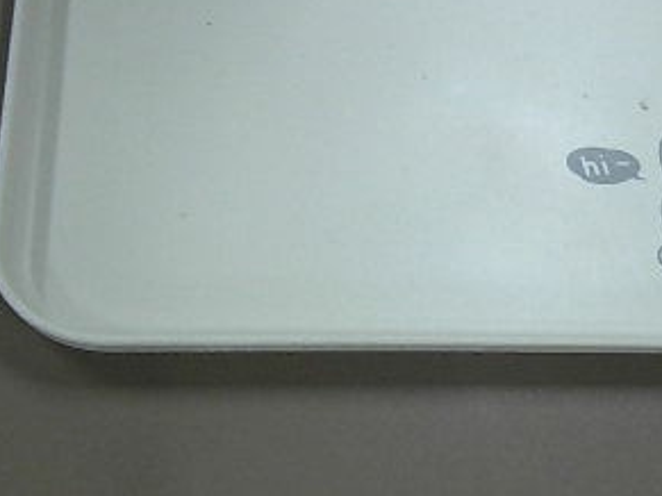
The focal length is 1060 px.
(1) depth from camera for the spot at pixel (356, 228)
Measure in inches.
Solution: 13.9 inches.
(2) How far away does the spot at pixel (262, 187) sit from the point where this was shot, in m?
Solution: 0.357 metres.
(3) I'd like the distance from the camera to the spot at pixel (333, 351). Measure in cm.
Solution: 33.2 centimetres.
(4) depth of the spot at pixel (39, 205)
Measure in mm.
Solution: 342 millimetres.
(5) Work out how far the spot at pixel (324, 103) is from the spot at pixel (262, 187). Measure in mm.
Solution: 42 millimetres.
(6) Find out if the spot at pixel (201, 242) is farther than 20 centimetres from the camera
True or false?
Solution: True.
